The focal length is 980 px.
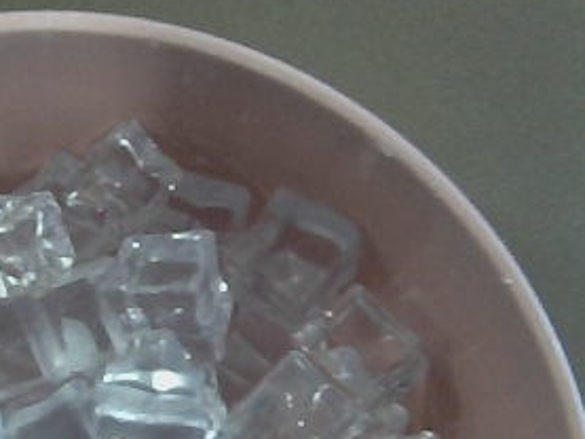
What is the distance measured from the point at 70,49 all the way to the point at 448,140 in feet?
0.427

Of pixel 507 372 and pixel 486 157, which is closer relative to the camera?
pixel 507 372

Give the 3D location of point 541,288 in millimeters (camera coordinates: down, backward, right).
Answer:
(20, -280, 69)

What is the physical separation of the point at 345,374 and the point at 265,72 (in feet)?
0.257

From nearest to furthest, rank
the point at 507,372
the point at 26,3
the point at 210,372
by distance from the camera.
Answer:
the point at 507,372
the point at 210,372
the point at 26,3

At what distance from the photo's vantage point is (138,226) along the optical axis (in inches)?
8.67

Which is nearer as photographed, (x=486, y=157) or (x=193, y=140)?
(x=193, y=140)

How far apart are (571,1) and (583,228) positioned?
6.3cm

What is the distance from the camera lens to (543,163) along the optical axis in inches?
11.06

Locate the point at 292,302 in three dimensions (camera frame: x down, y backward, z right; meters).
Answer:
(0.019, -0.221, 0.000)

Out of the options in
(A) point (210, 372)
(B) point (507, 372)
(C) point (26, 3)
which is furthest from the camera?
(C) point (26, 3)

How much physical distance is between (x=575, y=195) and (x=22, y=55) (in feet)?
0.541

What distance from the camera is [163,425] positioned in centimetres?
17.9

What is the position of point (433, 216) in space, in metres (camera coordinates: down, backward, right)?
(0.000, -0.185, 0.026)

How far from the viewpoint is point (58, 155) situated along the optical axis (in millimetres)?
227

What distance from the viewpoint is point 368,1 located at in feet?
0.910

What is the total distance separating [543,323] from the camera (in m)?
0.178

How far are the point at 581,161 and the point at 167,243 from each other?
5.04 inches

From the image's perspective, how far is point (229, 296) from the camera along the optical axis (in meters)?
0.219

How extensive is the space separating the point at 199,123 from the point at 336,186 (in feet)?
0.106

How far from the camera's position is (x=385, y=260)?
219 mm

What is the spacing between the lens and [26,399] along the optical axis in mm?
213

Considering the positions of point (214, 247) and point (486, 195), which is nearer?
point (214, 247)
